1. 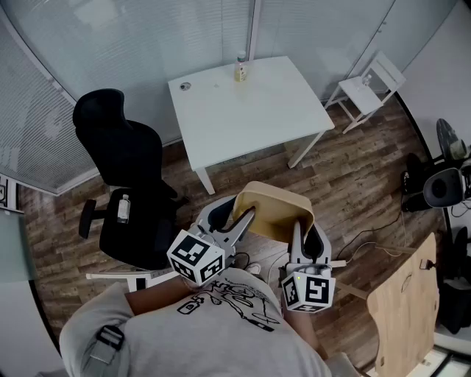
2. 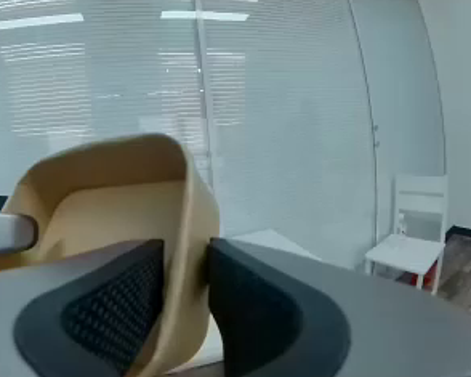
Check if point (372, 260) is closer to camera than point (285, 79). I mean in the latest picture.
No.
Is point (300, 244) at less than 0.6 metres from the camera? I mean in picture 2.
No.
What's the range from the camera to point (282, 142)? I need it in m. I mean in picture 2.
Around 1.24 metres.
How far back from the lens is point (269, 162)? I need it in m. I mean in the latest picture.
Around 1.23 metres.
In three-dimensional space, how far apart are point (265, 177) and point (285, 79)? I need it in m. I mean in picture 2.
Around 0.52 metres.
